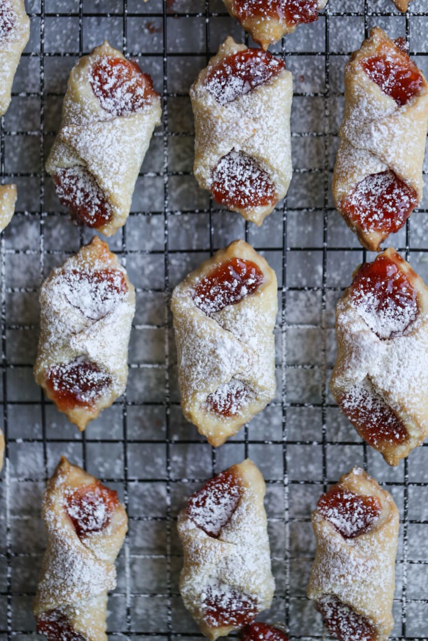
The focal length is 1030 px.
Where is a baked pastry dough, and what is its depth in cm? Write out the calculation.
Pixel: (225, 340)
Opposite edges: (217, 444), (233, 242)
Size in the image = √((233 - 217)² + (444 - 242)²) = 203 px
True size ≈ 6.7 cm
Depth = focal length × true size / size in the image = 1030 × 6.7 / 203 = 34.0 cm
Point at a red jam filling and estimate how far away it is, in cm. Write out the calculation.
Pixel: (384, 296)
Opposite edges: (373, 261), (398, 335)
Size in the image = √((398 - 373)² + (335 - 261)²) = 78 px
True size ≈ 2.6 cm
Depth = focal length × true size / size in the image = 1030 × 2.6 / 78 = 34.3 cm
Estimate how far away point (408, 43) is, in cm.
35.5
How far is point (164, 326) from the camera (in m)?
0.363
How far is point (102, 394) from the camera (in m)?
0.350
